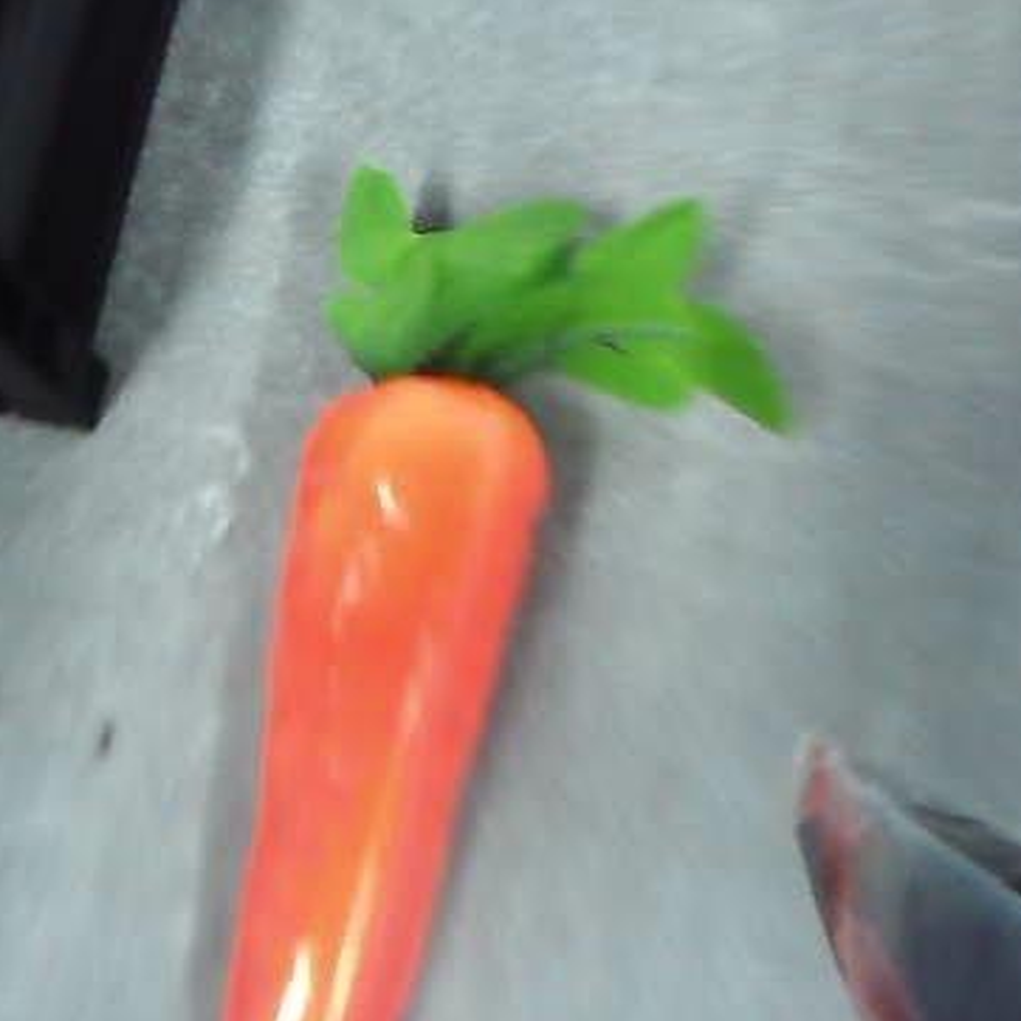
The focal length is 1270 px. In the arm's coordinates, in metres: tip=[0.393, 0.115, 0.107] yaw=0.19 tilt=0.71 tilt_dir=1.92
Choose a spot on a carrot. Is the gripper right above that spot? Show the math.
Carrot: at (384, 619)
Going straight down, the gripper lands at: (416, 833)
Error right in the image ≈ -0.003 m
Error up in the image ≈ 0.031 m
Image right, in the arm's axes = (cos(yaw), sin(yaw)) = (cos(0.19), sin(0.19)) = (0.982, 0.189)
Image up, in the arm's axes = (-sin(yaw), cos(yaw)) = (-0.189, 0.982)
Move = error right * image right + error up * image up = -0.003 * (0.982, 0.189) + 0.031 * (-0.189, 0.982) = (-0.009, 0.030) m
New position = tip + move = (0.393, 0.115) + (-0.009, 0.030) = (0.384, 0.145) m
Length of the move = sqrt((-0.009)^2 + 0.030^2) = 0.031 m
Lined up (within 0.02 m)? 0.031 >= 0.02, so no
